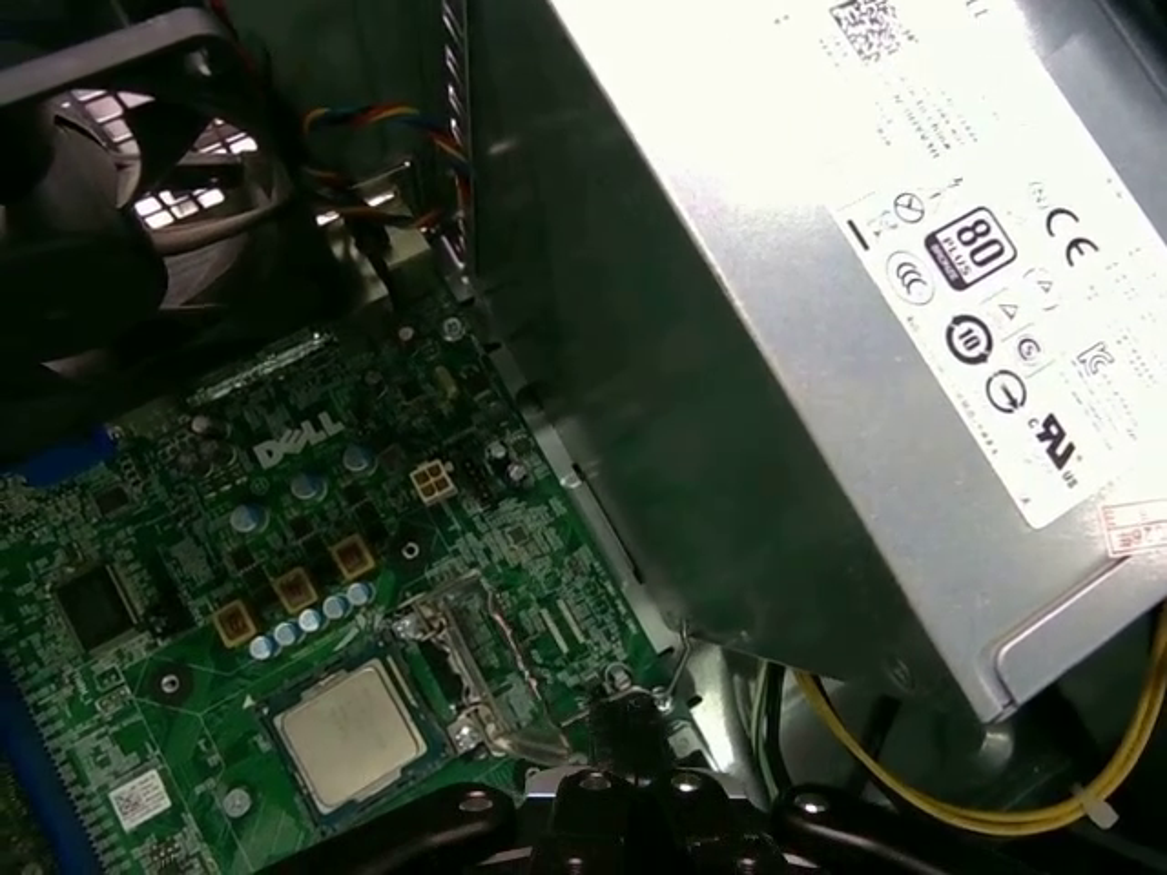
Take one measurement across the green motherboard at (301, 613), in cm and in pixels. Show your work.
Real size: about 15.8 cm
Endpoints: (44, 738), (561, 487)
Size in pixels = sqrt((561 - 44)^2 + (738 - 487)^2) = 575 px
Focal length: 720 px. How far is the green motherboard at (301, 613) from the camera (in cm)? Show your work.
Distance = focal length * real size / size in pixels = 720 * 15.8 / 575 = 19.8 cm
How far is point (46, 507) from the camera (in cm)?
20.4
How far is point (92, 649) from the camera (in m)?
0.20
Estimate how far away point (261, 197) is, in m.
0.15
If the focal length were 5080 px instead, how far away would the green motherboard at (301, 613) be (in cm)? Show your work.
Distance = focal length * real size / size in pixels = 5080 * 15.8 / 575 = 139.6 cm
